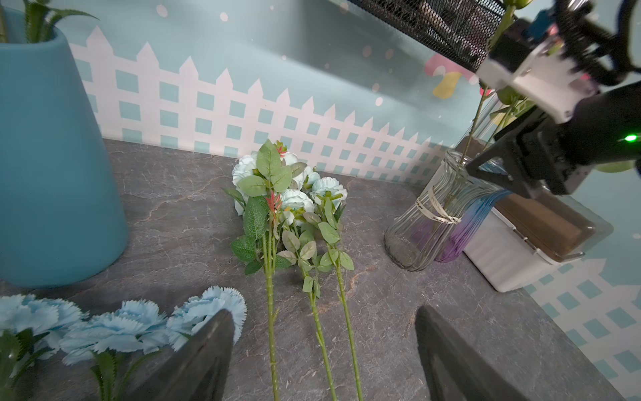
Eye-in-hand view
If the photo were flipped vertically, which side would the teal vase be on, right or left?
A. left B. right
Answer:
A
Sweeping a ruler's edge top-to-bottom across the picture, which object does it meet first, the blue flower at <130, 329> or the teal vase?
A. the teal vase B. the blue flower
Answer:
A
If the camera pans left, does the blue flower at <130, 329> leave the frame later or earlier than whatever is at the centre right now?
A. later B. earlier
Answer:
A
